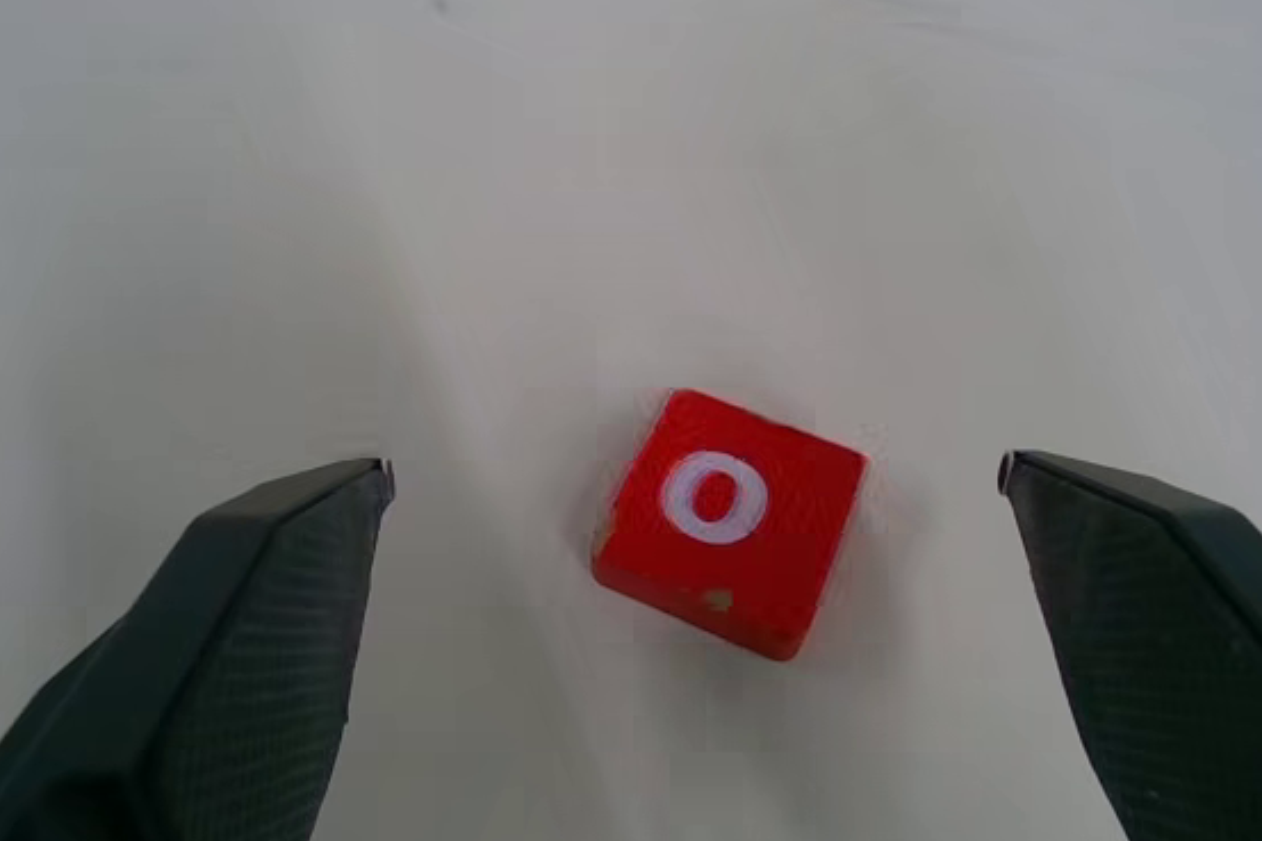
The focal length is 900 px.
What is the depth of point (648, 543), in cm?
11.5
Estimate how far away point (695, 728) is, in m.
0.115
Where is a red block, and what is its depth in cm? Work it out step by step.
Pixel: (723, 532)
Edge pixels: (624, 483), (833, 562)
Size in the image = sqrt((833 - 624)^2 + (562 - 483)^2) = 223 px
Real size: about 2.9 cm
Depth = focal length * real size / size in the image = 900 * 2.9 / 223 = 11.7 cm
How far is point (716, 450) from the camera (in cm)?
12.2
